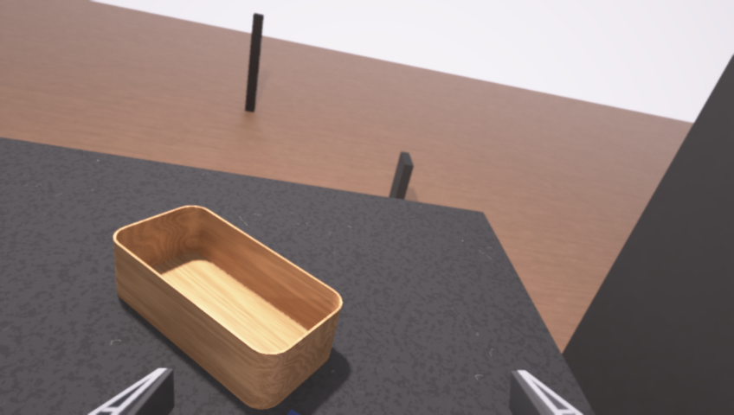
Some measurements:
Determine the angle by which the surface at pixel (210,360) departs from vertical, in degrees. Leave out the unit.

0

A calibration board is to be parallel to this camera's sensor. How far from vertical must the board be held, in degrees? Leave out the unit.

28

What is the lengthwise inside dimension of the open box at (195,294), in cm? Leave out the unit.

16.3

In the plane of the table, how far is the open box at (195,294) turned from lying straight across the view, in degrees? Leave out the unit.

34

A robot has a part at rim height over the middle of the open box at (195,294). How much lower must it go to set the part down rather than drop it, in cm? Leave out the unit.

4.8

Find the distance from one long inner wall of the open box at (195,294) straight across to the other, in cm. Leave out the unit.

7.6

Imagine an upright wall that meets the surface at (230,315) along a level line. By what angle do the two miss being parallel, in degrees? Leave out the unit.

90

